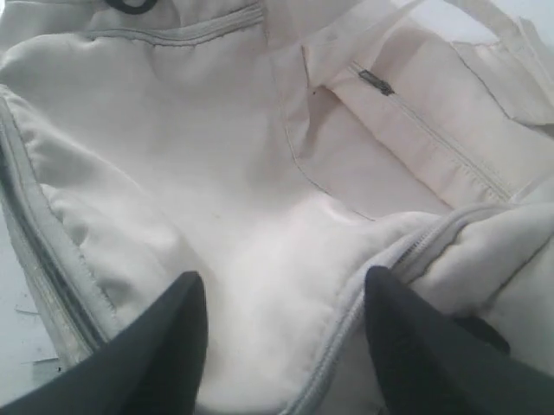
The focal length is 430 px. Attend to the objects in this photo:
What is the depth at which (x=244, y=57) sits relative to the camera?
16.13 inches

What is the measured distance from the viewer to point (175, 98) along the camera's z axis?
0.37 m

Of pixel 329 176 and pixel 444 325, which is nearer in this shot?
pixel 444 325

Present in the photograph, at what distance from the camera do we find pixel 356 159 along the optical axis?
1.272 feet

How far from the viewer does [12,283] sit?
1.354 feet

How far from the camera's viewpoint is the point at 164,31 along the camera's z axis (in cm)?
38.9

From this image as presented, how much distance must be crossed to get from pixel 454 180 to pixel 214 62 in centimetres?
23.6

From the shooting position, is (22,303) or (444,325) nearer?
(444,325)

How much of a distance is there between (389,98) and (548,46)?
170 mm

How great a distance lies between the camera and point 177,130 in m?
0.36

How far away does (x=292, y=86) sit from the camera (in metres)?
0.42

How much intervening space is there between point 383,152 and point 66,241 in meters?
0.28

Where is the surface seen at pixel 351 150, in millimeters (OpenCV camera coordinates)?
(69, -36, 394)

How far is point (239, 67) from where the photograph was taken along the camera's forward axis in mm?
406

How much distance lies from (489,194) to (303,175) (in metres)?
0.15

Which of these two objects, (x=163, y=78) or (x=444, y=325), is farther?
(x=163, y=78)

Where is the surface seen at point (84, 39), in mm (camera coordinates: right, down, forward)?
(-155, -121, 348)

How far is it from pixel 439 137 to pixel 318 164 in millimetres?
105

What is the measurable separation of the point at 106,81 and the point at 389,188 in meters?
0.25

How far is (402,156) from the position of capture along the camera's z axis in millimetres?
381

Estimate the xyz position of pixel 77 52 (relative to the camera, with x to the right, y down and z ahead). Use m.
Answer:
(-0.154, -0.106, 0.334)
